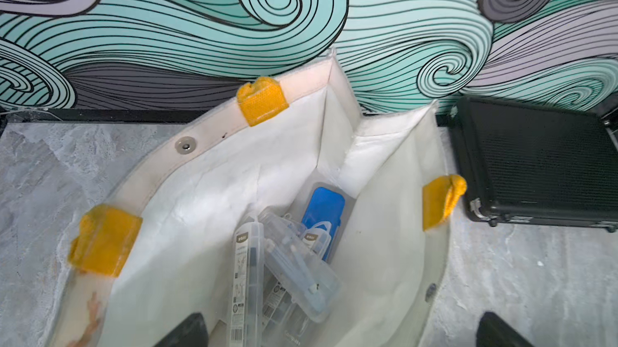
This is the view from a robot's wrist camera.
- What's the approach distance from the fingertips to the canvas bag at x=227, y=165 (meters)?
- about 0.167 meters
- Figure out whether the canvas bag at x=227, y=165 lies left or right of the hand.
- left
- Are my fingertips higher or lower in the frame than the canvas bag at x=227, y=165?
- lower
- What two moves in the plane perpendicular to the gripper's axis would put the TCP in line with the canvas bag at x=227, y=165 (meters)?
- left by 0.105 meters; down by 0.028 meters
